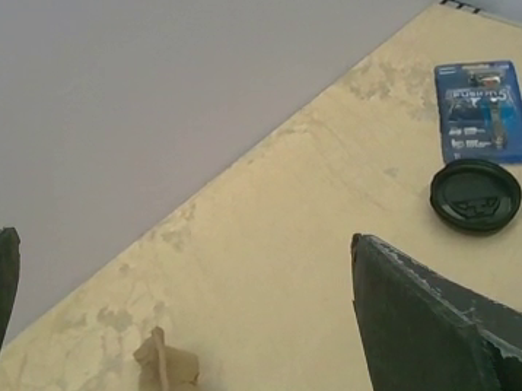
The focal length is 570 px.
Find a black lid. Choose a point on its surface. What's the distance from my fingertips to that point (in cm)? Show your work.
Where the fingertips would meet: at (181, 247), depth ≈ 14.8 cm
Black lid: at (474, 193), depth ≈ 62.9 cm
Ahead = object depth − fingertip depth = 62.9 − 14.8 = 48.1 cm
Right of the fingertips ≈ 29.9 cm
Down from the fingertips ≈ 2.0 cm
Total distance = √(ahead² + right² + down²) = √(48.1² + 29.9² + 2.0²) = 56.7 cm
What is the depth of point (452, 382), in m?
0.087
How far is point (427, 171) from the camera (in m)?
0.696
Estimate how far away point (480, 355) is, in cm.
7.9
